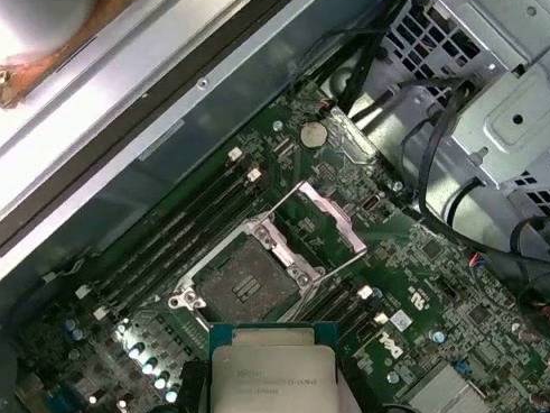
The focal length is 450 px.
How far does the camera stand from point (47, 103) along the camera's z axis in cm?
35.0

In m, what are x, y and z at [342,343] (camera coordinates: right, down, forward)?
(0.048, 0.100, 0.327)

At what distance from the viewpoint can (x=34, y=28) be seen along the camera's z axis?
1.034 feet

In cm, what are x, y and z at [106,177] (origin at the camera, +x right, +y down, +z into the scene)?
(-7.1, -1.2, 18.3)

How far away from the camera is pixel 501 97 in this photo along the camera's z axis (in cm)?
26.4

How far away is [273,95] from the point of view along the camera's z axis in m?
0.33

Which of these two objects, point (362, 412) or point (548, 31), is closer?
point (362, 412)

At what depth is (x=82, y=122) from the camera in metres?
0.35

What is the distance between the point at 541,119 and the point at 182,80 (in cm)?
20.8

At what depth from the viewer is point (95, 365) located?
320 millimetres

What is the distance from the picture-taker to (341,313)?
32.8 cm

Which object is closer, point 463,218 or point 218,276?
point 218,276

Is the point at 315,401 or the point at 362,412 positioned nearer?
the point at 362,412

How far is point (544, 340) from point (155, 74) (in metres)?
0.36

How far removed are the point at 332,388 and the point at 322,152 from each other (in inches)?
8.43

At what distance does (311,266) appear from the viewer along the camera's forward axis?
333 millimetres

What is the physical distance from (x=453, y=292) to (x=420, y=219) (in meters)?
0.06

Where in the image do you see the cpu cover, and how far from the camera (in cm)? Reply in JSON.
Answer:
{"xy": [342, 221], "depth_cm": 28.3}
